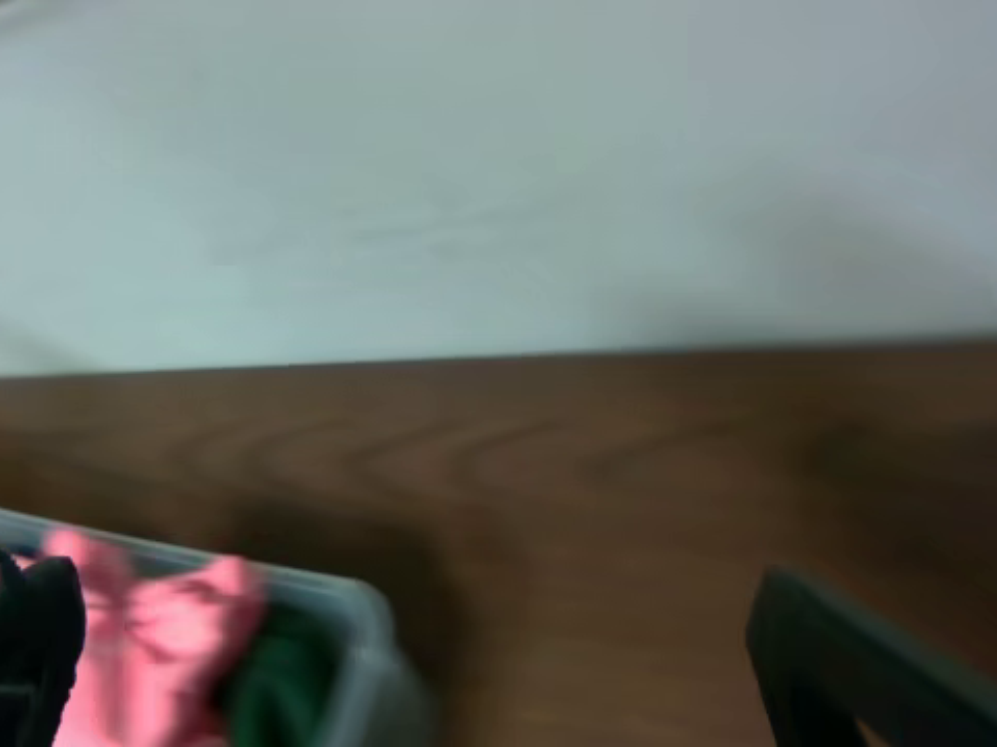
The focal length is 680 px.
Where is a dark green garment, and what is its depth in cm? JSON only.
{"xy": [277, 687], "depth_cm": 32.8}
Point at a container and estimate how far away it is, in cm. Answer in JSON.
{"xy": [376, 714], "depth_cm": 36.1}
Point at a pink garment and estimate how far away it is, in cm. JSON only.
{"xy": [169, 629], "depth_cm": 32.2}
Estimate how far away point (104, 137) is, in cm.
49.6
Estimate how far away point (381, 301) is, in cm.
56.9
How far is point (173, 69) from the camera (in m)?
0.437
